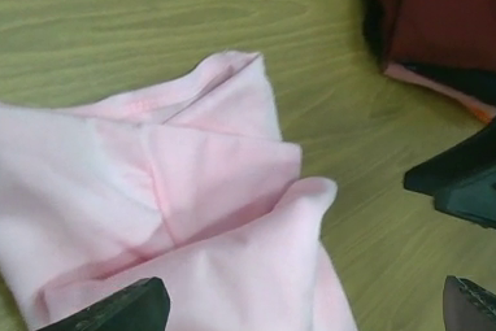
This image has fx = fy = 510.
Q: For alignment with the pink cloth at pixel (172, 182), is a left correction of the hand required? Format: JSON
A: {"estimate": true}
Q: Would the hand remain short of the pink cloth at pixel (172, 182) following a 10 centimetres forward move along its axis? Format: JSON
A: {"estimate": true}
